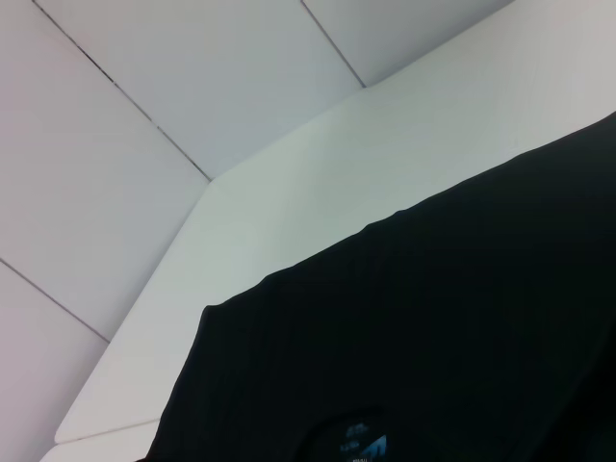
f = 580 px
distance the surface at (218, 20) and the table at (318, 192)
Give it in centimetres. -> About 33.2 centimetres.
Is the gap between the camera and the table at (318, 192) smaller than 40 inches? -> yes
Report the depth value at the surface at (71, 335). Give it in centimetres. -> The camera is 87.1 centimetres from the surface at (71, 335).
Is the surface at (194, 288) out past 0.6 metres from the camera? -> yes
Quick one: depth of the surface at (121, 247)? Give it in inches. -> I'd say 38.4 inches.
